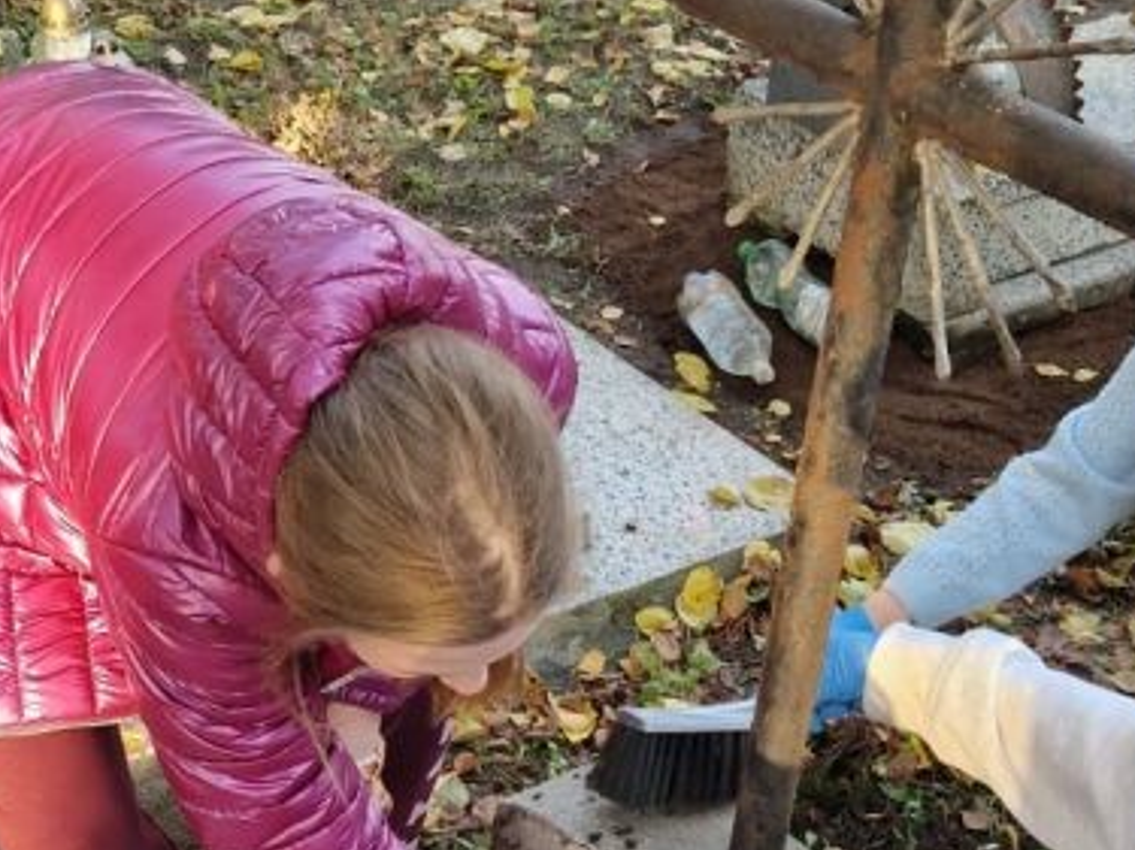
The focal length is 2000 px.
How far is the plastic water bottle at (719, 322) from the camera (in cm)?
444.5
